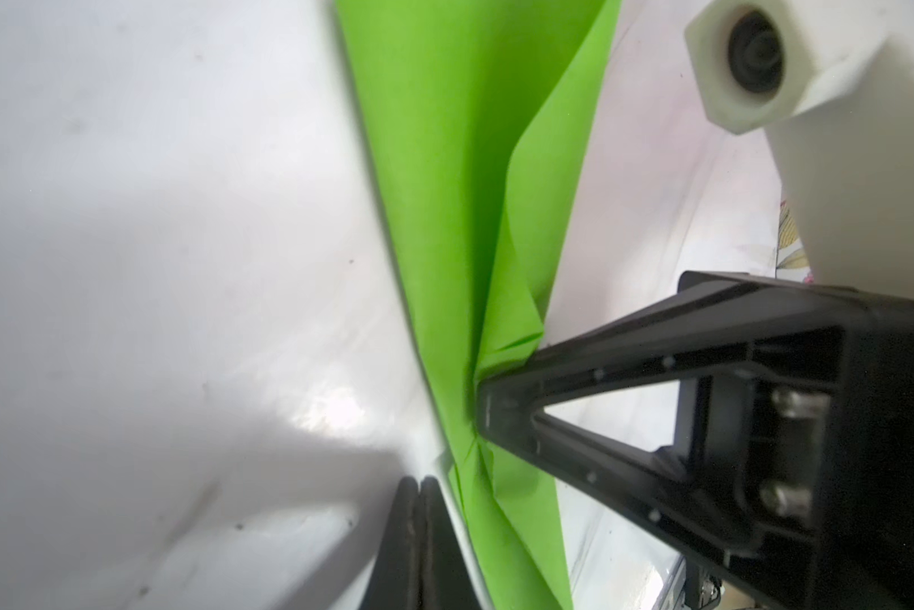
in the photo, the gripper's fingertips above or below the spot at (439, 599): above
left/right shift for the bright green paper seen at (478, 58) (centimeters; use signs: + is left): -1.5
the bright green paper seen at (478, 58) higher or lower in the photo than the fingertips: higher
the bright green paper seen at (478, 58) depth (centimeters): 8.7
